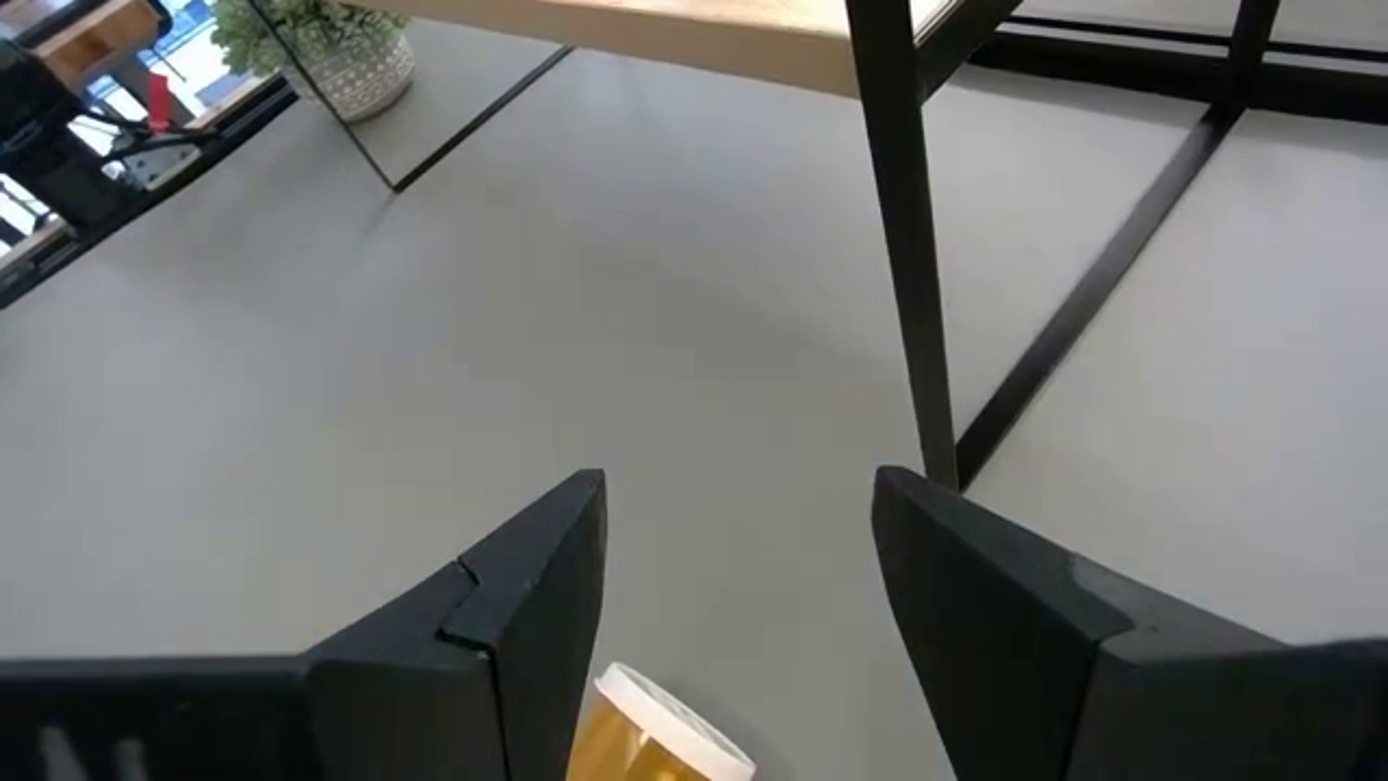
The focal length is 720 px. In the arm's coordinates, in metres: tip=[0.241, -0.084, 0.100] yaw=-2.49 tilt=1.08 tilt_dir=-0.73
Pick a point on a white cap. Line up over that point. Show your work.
White cap: at (677, 727)
Where the gripper would land: (874, 709)
Gap right in the image ≈ -0.043 m
Gap up in the image ≈ -0.010 m
Image right, in the arm's axes = (cos(yaw), sin(yaw)) = (cos(-2.49), sin(-2.49)) = (-0.795, -0.606)
Image up, in the arm's axes = (-sin(yaw), cos(yaw)) = (0.606, -0.795)
Move = gap right · image right + gap up · image up = -0.043 · (-0.795, -0.606) + (-0.010) · (0.606, -0.795) = (0.028, 0.034) m
Target = tip + move = (0.241, -0.084) + (0.028, 0.034) = (0.269, -0.050) m
Distance to move = √(0.028² + 0.034²) = 0.044 m
Lined up already (within 0.02 m)? 0.044 ≥ 0.02, so no
